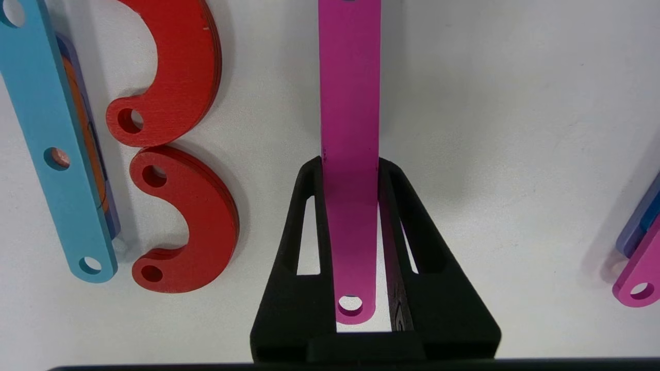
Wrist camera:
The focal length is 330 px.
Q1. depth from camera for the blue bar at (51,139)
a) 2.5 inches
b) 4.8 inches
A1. b) 4.8 inches

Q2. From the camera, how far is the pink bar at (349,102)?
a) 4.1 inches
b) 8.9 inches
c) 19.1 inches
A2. a) 4.1 inches

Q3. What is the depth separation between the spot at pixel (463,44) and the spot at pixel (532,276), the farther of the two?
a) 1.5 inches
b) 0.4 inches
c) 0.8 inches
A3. a) 1.5 inches

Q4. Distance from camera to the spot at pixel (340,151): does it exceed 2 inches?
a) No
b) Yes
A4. b) Yes

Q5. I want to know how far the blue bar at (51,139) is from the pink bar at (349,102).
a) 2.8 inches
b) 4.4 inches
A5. b) 4.4 inches

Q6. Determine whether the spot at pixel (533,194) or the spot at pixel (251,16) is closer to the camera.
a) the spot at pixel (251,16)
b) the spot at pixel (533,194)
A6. a) the spot at pixel (251,16)

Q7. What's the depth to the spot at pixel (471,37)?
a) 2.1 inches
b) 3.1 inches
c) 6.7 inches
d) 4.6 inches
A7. d) 4.6 inches

